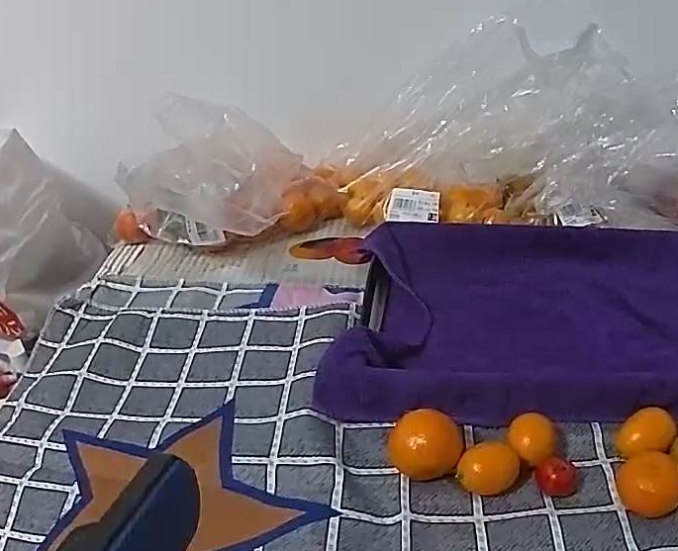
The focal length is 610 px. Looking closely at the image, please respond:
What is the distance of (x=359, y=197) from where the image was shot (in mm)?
623

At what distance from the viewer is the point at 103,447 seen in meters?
0.379

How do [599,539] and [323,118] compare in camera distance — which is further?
[323,118]

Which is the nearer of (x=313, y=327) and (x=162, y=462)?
(x=162, y=462)

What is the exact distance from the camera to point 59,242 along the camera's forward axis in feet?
2.119

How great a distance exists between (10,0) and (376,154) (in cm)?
50.1

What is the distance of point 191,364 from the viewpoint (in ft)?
1.503

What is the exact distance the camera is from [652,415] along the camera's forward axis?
335mm

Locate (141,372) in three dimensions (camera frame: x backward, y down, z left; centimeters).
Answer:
(-45.6, 7.4, 15.7)

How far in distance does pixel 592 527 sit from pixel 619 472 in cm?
3.8

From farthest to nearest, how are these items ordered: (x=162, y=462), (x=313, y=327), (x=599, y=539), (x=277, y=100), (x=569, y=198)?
(x=277, y=100)
(x=569, y=198)
(x=313, y=327)
(x=599, y=539)
(x=162, y=462)

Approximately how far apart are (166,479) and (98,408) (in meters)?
0.361

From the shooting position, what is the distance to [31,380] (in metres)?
0.447

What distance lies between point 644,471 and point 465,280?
0.253 meters

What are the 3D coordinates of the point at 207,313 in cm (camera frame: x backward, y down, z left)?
(-51.0, 3.1, 11.3)

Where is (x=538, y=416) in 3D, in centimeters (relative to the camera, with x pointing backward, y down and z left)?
(-34.8, 8.6, -11.9)

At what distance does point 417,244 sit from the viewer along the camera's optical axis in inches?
21.26

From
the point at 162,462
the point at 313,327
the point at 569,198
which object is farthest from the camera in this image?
the point at 569,198

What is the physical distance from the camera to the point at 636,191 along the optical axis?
0.527 metres

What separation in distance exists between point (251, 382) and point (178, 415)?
0.059m

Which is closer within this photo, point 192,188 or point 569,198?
point 192,188

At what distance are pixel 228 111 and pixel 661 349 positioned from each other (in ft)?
1.320

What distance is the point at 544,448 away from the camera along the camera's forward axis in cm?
33.6
